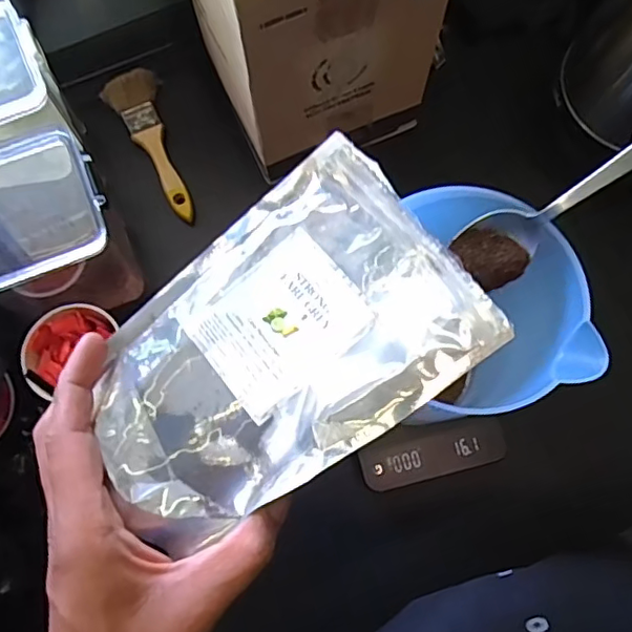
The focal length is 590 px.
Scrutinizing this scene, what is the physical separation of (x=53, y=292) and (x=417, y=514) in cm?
37.1

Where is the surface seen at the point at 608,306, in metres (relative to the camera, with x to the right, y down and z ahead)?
(0.284, -0.010, 0.574)

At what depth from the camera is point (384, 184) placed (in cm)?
27.6

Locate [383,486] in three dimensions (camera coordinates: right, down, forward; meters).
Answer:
(0.057, 0.144, 0.500)

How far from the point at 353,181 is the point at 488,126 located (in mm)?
455

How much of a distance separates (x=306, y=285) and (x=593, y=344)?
169 mm

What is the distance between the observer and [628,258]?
57.7 cm

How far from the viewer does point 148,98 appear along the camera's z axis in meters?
0.61

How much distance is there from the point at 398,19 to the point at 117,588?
0.42m

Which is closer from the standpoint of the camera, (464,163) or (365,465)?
(365,465)

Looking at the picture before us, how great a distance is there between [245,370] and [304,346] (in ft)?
0.09

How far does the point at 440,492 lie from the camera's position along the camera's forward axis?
54.9cm

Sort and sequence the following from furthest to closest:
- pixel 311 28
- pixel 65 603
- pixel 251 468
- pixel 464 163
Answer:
pixel 464 163 > pixel 311 28 > pixel 251 468 > pixel 65 603

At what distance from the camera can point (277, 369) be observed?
25.7cm

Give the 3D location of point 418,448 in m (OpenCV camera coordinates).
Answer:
(0.087, 0.113, 0.503)

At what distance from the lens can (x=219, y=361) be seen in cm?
26.3

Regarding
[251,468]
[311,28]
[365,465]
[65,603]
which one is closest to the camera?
[65,603]

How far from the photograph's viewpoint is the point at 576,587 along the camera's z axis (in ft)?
1.19

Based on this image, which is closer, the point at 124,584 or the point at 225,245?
the point at 124,584

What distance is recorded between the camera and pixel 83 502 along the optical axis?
0.24 meters

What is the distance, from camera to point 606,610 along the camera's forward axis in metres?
0.33

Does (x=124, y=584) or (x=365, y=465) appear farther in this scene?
(x=365, y=465)

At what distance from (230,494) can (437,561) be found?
0.34m
